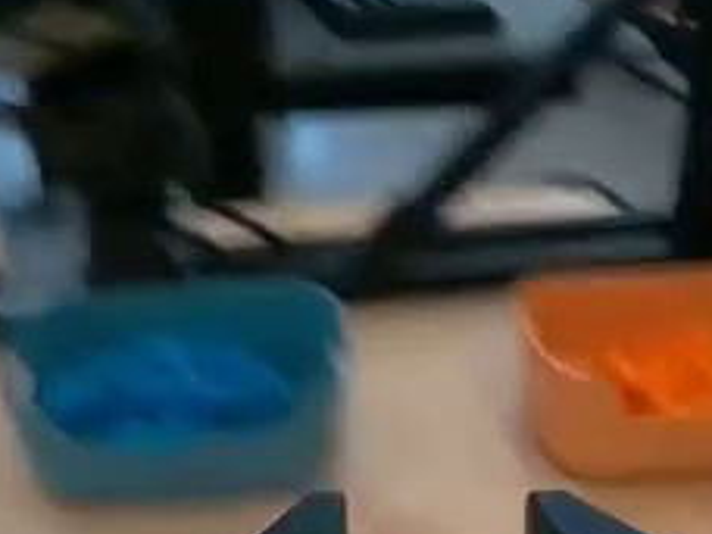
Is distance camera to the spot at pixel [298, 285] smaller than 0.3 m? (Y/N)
N.
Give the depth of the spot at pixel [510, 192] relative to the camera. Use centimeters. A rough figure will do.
77
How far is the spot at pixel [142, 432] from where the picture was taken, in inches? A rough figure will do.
18
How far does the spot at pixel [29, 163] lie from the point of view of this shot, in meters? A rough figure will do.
0.55
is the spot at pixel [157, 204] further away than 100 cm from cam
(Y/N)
N.
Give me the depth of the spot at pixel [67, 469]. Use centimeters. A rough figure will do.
43
